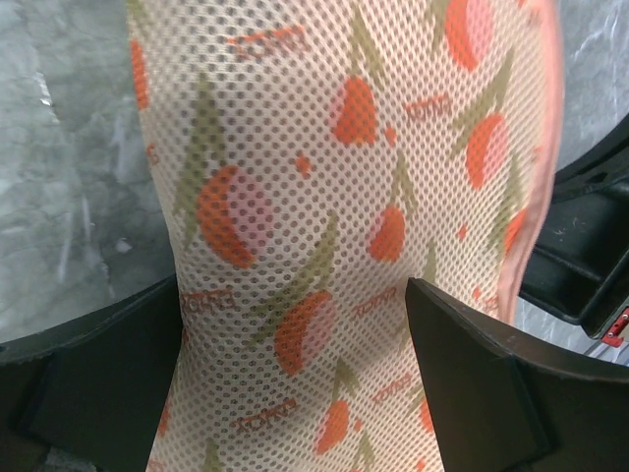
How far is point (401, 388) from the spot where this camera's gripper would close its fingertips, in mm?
68

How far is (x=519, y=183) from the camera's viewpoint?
0.584ft

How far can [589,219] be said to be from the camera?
170 millimetres

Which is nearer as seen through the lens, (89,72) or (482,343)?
(482,343)

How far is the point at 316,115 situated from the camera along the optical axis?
117 mm

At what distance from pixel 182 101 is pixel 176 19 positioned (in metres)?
0.021

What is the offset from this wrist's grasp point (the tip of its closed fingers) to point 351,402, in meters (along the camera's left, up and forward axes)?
(-0.021, -0.048, 0.003)

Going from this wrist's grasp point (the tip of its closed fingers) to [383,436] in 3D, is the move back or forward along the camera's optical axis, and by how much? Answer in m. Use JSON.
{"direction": "forward", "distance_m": 0.019}

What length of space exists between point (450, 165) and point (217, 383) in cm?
11.9

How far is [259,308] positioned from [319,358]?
3.3 cm

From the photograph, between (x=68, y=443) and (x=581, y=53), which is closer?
(x=68, y=443)

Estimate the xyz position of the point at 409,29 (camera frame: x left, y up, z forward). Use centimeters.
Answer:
(-3.3, 7.3, 13.2)

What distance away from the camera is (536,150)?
17.9cm

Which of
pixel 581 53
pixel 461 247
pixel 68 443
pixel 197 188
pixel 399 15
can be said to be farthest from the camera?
pixel 581 53

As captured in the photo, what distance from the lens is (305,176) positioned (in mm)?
118

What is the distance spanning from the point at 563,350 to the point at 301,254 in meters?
0.072

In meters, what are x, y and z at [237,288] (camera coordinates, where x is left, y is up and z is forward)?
(0.023, -0.015, 0.115)

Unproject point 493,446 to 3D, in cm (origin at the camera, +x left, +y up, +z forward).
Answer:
(-3.7, -4.3, 7.8)

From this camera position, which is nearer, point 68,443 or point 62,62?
point 68,443

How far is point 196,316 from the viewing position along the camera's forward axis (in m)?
0.116

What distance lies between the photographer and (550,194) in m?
0.176

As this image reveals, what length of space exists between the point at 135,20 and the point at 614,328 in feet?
0.685

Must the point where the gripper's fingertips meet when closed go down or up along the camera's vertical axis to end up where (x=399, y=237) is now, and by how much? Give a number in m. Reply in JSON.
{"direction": "up", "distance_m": 0.018}

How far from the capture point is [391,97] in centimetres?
13.3

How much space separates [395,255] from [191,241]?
0.075m

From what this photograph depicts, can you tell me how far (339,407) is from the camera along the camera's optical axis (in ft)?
0.491

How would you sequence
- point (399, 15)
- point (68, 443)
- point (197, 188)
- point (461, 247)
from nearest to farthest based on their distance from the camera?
point (68, 443) < point (197, 188) < point (399, 15) < point (461, 247)
